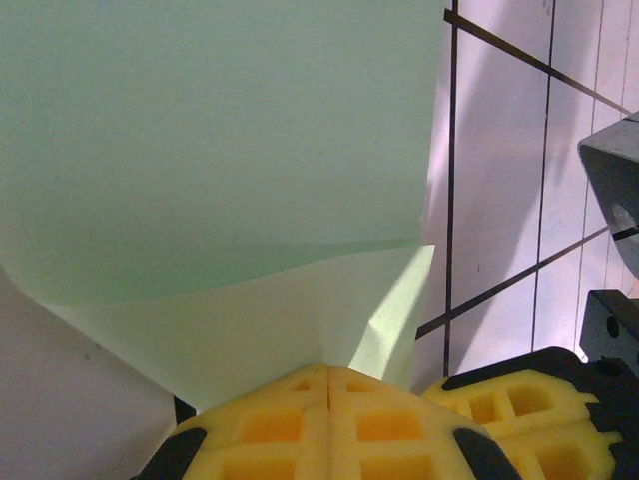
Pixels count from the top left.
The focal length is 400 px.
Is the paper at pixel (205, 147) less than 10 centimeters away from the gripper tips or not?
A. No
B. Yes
B. Yes
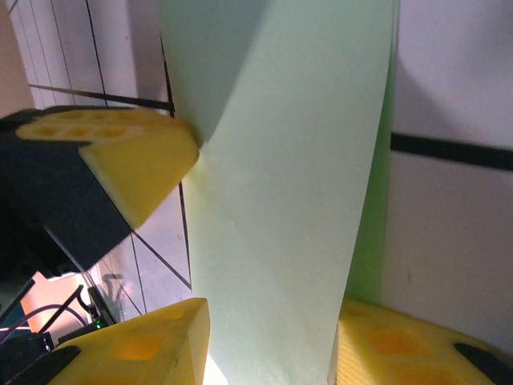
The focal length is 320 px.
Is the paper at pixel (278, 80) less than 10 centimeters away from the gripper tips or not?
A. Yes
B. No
A. Yes
